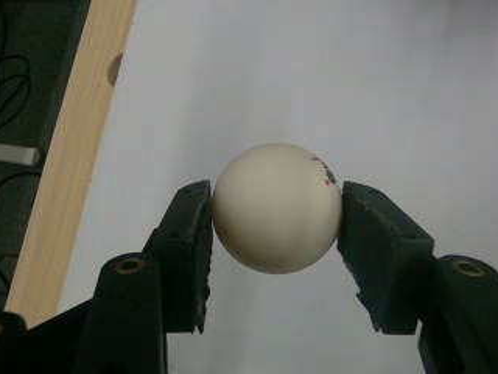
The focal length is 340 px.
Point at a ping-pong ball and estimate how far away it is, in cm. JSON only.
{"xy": [276, 204], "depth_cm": 8.0}
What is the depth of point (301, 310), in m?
0.30
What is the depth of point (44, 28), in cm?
150.7
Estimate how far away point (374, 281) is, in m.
0.08
